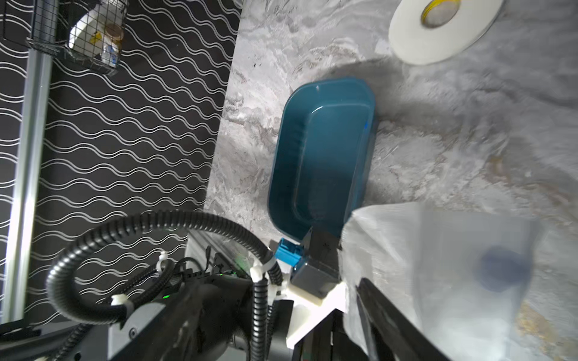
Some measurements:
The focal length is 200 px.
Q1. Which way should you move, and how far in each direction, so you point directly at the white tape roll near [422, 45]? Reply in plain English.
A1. In the plane at right angles to the fingers, the tool must move to align with the white tape roll by 19.6 cm to the right and 11.5 cm up.

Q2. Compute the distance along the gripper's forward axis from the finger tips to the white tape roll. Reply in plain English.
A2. The along-axis distance from the fingertips to the white tape roll works out to 26.7 cm.

